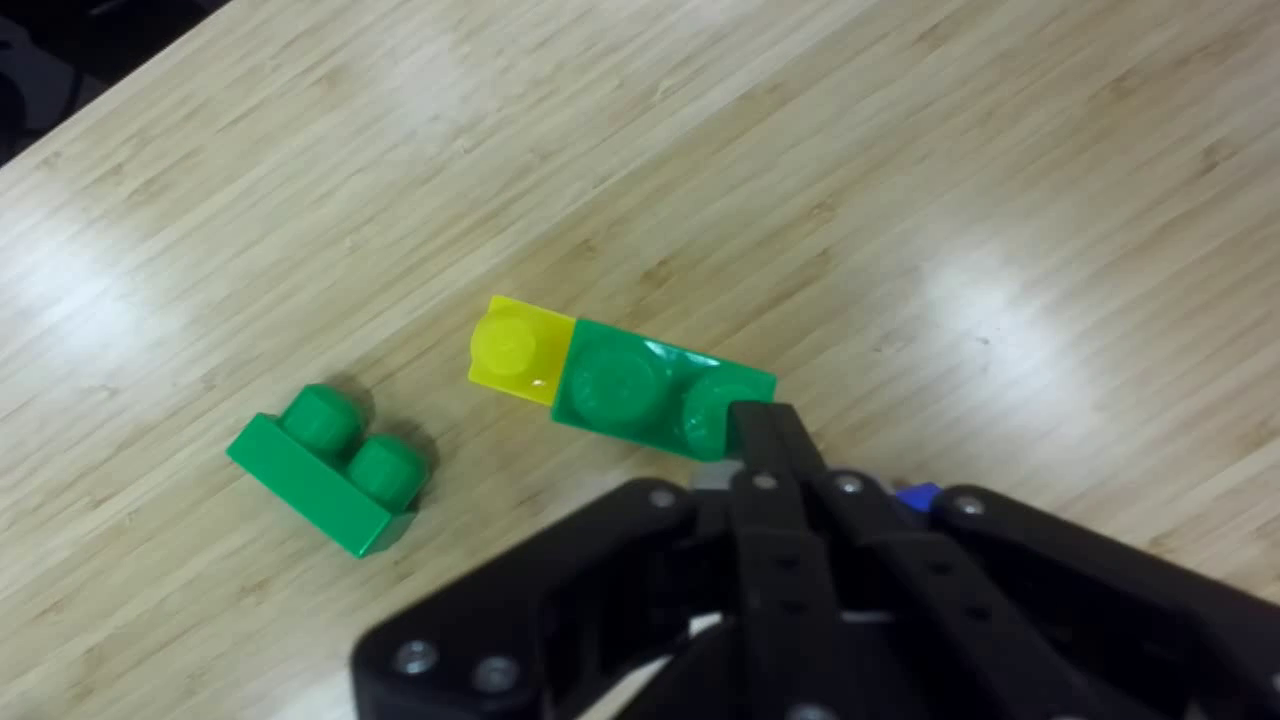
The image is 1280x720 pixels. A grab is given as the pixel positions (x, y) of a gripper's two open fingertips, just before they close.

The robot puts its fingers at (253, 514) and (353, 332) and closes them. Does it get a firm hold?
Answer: Yes

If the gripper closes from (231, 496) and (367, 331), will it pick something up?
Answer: Yes

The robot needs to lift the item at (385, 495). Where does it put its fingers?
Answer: [[326, 568], [450, 404]]

